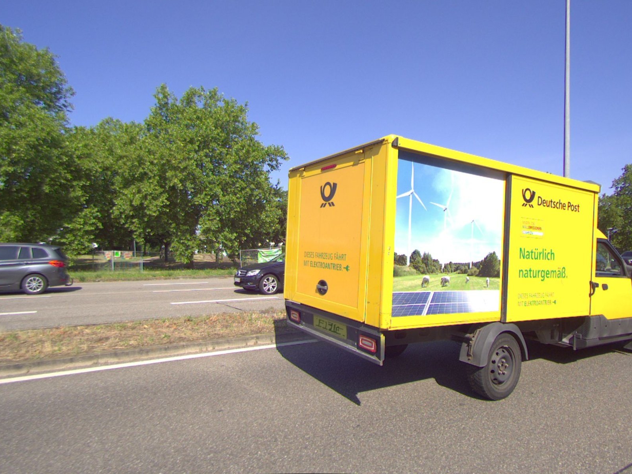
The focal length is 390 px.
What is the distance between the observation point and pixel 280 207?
2568 millimetres

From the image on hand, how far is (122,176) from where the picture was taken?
1287 inches

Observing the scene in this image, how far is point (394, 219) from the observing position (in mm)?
3144

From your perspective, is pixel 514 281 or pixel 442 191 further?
pixel 514 281

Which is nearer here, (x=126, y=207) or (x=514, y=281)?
(x=514, y=281)

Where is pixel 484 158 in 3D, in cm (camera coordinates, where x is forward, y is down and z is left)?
(366, -71, -158)

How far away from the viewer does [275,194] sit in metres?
2.56

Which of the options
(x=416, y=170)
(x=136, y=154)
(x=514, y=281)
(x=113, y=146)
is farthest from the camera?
(x=113, y=146)

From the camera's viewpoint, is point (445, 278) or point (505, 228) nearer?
point (445, 278)

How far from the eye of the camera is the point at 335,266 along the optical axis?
9.31ft

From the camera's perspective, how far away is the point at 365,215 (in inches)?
117

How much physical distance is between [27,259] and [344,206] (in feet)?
43.1

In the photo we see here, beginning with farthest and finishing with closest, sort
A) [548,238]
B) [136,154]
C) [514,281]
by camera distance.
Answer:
[136,154] → [548,238] → [514,281]

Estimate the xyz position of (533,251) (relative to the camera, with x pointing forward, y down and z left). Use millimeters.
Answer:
(4050, 141, -2266)

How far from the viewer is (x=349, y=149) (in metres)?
2.91

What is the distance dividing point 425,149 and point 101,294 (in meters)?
10.9

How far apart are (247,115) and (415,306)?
197cm

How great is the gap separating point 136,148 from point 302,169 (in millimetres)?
28643

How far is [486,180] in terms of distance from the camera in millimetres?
3644

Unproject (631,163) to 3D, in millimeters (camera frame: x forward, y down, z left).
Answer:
(68713, -12407, -55503)

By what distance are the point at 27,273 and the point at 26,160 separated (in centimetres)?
1431

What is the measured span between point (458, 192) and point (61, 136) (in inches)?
1216

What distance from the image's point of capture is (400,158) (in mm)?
3157
